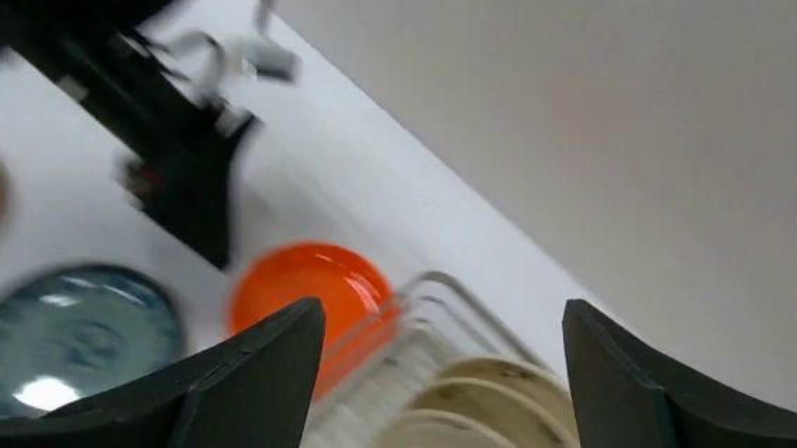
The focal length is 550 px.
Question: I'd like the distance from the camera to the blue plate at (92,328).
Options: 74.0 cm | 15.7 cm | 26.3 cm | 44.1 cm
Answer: 44.1 cm

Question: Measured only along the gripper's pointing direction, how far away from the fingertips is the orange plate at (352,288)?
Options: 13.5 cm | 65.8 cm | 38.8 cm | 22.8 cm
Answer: 22.8 cm

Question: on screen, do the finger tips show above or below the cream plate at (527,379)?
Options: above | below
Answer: above

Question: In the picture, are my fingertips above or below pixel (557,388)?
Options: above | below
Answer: above

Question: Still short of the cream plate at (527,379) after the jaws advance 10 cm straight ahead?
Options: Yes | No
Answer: No

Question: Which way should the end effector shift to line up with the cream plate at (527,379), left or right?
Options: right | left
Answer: right

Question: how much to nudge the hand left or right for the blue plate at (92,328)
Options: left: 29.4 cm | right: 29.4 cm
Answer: left: 29.4 cm

